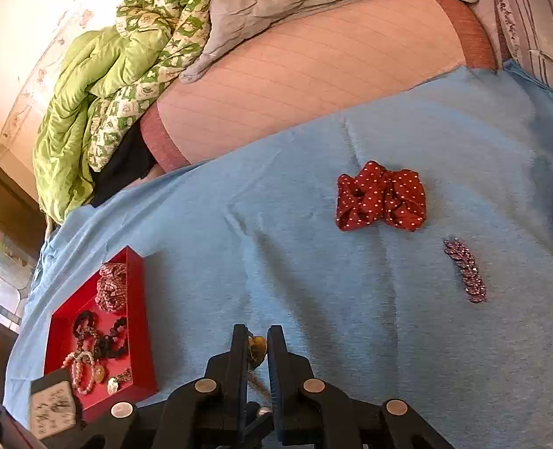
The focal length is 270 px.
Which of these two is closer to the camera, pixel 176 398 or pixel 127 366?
pixel 176 398

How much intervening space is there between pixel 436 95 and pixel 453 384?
422 mm

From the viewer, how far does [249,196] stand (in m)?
0.373

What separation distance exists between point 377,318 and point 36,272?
98.2cm

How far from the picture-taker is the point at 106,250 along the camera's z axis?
0.472 metres

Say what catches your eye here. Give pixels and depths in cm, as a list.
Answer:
- purple sparkly hair clip [465, 271]: 17.4 cm
- pink pillow [302, 78]: 44.1 cm
- red polka-dot scrunchie [381, 201]: 22.7 cm
- red tray [142, 310]: 30.0 cm
- golden-brown pendant [258, 348]: 12.0 cm

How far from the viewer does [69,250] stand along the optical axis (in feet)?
1.733

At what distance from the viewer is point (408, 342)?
0.548 ft

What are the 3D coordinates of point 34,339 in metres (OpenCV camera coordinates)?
(-0.558, 0.242, 0.388)

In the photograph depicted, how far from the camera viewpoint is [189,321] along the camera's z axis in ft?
0.883

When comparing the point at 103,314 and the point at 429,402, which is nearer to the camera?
the point at 429,402

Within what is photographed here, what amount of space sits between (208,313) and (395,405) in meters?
0.236

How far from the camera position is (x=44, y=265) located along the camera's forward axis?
2.034ft

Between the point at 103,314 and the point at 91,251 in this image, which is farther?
the point at 91,251

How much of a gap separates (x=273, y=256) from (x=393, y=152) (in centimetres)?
19.9

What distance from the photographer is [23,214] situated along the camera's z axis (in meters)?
0.842

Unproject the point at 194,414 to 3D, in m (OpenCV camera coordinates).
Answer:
(-0.021, 0.051, 0.057)

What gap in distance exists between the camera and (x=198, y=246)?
0.349 m
